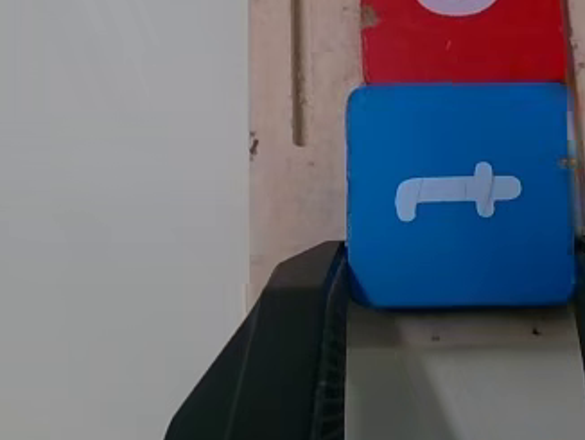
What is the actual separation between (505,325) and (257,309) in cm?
5.1

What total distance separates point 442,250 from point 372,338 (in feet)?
0.09

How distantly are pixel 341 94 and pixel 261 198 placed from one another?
2.2 cm

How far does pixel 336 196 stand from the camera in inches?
4.66

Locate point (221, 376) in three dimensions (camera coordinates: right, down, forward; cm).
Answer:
(-0.7, 1.5, 7.1)

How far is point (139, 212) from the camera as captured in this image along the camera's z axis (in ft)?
0.42

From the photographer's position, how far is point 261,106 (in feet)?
0.41

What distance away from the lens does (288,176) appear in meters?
0.12

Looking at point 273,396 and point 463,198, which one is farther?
point 463,198

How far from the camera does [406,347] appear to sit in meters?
0.12

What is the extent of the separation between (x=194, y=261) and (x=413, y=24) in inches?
2.13

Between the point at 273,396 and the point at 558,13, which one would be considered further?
the point at 558,13

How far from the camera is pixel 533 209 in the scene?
0.09 metres

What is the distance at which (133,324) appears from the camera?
127mm

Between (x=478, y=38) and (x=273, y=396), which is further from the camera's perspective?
(x=478, y=38)

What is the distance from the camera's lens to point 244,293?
0.12 metres

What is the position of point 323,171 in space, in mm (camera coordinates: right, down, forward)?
(6, -8, 119)

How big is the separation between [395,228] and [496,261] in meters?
0.01

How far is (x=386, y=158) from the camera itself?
9.6 centimetres

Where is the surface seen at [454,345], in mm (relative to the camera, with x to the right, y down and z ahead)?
(26, 20, 113)
